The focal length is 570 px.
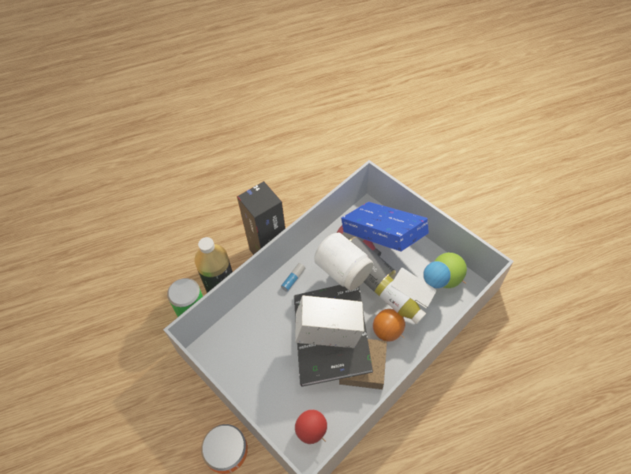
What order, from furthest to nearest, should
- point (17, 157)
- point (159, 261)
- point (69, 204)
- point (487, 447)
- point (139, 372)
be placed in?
point (17, 157), point (69, 204), point (159, 261), point (139, 372), point (487, 447)

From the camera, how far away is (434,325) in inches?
48.04

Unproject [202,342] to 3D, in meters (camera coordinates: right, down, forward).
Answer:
(-0.243, 0.226, 1.214)

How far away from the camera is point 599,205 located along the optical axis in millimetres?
1384

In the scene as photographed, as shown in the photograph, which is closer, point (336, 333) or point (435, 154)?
point (336, 333)

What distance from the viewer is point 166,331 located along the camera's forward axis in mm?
1104

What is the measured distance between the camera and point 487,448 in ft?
3.544

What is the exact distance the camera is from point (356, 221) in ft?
4.135

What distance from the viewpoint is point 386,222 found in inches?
48.44

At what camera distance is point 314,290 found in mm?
1276

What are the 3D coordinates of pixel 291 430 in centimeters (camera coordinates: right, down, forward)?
(-4.7, 37.8, 110.7)

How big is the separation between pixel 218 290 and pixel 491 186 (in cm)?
73.6

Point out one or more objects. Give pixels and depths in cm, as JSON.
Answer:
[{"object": "bottle", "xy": [399, 301], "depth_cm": 114.8}, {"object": "battery", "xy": [293, 277], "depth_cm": 127.2}, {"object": "box", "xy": [385, 226], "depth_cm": 121.6}]

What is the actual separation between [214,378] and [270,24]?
1166 millimetres

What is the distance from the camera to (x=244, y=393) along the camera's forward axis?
1.150 meters

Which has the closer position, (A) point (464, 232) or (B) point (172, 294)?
(B) point (172, 294)

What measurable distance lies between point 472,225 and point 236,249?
0.569 metres

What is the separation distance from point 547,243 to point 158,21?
1.373 meters
